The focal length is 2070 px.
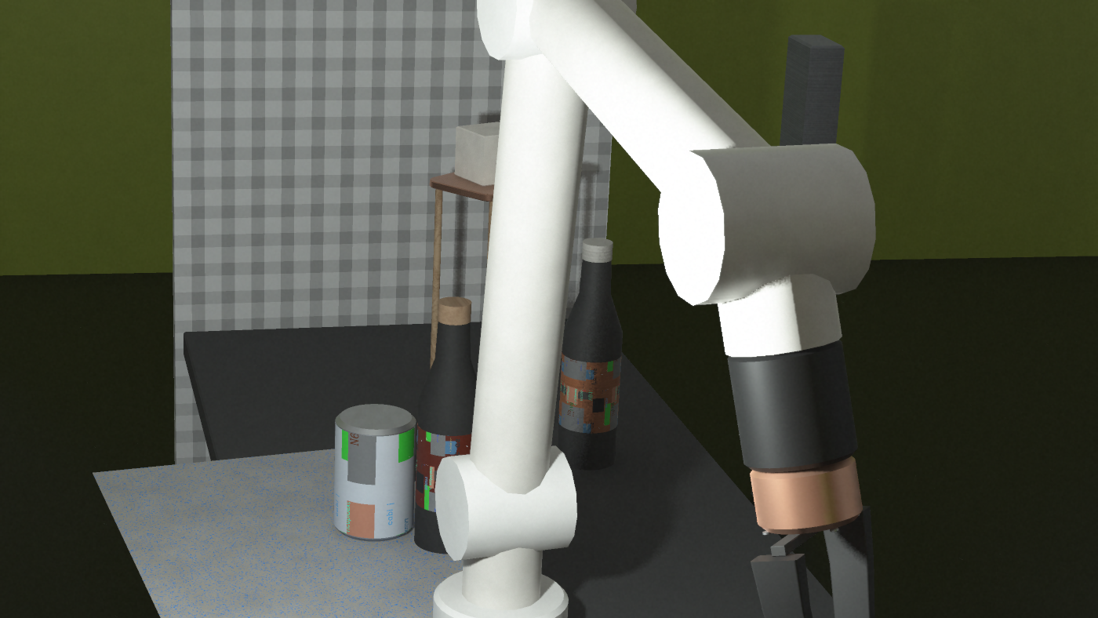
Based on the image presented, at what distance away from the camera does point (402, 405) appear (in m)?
2.244

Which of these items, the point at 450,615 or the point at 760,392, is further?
the point at 450,615

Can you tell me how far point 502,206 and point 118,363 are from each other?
2695 mm

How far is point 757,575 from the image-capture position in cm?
114.0

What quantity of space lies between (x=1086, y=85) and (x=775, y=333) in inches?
163.49

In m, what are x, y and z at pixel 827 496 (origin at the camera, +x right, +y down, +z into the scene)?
(0.155, 0.104, 1.154)

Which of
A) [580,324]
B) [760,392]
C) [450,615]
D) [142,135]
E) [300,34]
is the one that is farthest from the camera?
[142,135]

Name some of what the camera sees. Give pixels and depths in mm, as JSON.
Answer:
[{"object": "bottle", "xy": [443, 413], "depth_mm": 1843}]

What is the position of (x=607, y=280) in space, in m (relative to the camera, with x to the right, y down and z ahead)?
(0.058, -0.028, 2.053)

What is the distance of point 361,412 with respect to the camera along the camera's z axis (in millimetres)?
1908

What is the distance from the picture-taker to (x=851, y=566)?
1228 mm

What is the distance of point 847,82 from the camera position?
4944 mm

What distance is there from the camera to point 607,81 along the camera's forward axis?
132.8 cm

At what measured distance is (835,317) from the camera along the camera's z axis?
1.159 m

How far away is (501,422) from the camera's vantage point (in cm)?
164.0

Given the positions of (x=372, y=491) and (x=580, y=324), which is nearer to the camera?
(x=372, y=491)

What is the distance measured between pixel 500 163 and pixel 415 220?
91.8cm

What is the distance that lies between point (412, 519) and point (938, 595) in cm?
156.2
